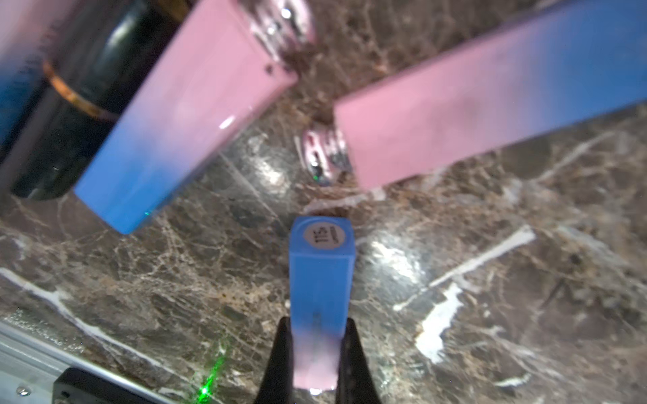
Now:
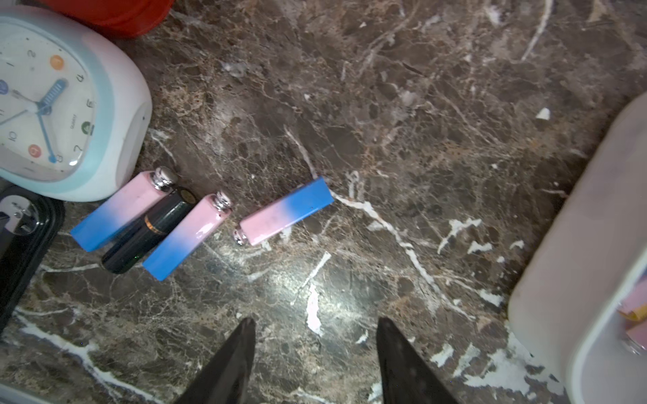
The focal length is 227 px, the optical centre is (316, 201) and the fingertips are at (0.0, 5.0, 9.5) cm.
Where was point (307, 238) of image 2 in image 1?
[491, 185]
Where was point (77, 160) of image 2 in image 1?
out of view
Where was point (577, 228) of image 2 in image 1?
out of view
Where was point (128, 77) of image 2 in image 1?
out of view
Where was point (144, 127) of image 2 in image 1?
out of view
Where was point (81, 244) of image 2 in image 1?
out of view
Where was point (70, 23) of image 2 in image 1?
out of view
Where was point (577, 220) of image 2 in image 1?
out of view
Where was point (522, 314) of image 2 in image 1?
out of view
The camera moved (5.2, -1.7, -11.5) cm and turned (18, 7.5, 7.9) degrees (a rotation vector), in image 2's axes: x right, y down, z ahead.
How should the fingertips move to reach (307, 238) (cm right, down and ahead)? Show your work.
Same point in image 1: (491, 185)
Lens distortion: small
Corrected for the turn = (491, 185) rotated by (-18, -7.5, -7.9) degrees = (451, 235)
Disparity in x = 451 − 307 = 144 px
Pixels from centre = 451 − 316 = 135 px
Depth = (focal length × move right − pixels from centre × move ahead) ÷ disparity = (227 × 5.2 − 135 × (-11.5)) ÷ 144 = (1180.4 − (-1552.5)) ÷ 144 = 2732.9 ÷ 144 = 19.0 cm
Right of the camera ≈ -0.8 cm
Down from the camera ≈ 2.9 cm
From the fingertips = (right, down, depth) − fingertips = (-0.8, 2.9, 19.0) − (0.0, 5.0, 9.5) = (-0.8, -2.1, 9.5) cm
Would the fingertips close on that exact spot? no
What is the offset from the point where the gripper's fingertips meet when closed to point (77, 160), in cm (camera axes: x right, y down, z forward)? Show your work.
Same point in image 1: out of view, so can't triangulate
Depth by eye ≈ 13.9 cm
Right of the camera = (x − centre x) × depth ÷ focal length = (77 − 316) × 13.9 ÷ 227 = -14.6 cm
Down from the camera = (y − centre y) × depth ÷ focal length = (160 − 201) × 13.9 ÷ 227 = -2.5 cm
From the fingertips = (right, down, depth) − fingertips = (-14.6, -2.5, 13.9) − (0.0, 5.0, 9.5) = (-14.6, -7.5, 4.4) cm
Would the fingertips close on that exact spot? no
